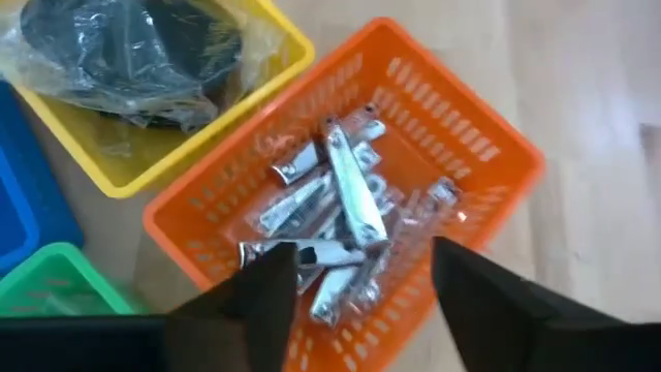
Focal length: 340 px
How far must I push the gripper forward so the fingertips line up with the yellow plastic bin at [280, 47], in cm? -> 8.2 cm
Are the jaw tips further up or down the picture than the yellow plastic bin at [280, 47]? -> Down
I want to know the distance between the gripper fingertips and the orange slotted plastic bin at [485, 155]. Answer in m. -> 0.108 m
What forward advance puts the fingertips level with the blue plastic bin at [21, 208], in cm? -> 1.9 cm
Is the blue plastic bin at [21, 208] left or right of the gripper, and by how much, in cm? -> Left by 12.9 cm
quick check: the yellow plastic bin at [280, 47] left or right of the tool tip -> Left
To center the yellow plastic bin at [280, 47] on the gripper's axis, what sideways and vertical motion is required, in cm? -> Left by 3.7 cm, up by 6.5 cm
